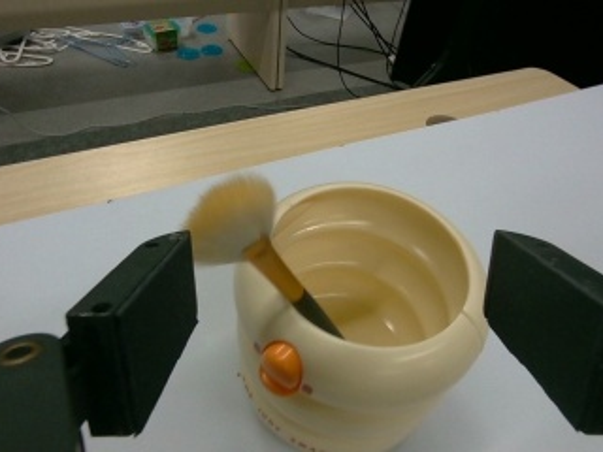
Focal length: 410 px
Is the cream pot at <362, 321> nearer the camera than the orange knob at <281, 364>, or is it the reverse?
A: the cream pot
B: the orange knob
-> B: the orange knob
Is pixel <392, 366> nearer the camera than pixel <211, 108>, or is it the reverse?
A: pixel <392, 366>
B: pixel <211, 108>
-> A: pixel <392, 366>
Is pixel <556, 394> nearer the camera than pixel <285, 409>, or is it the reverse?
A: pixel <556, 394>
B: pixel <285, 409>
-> A: pixel <556, 394>
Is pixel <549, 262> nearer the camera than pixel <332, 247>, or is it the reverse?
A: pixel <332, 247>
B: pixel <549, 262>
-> B: pixel <549, 262>
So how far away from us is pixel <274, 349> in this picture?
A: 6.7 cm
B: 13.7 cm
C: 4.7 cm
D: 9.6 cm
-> B: 13.7 cm
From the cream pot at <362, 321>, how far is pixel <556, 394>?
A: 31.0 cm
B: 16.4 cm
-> B: 16.4 cm
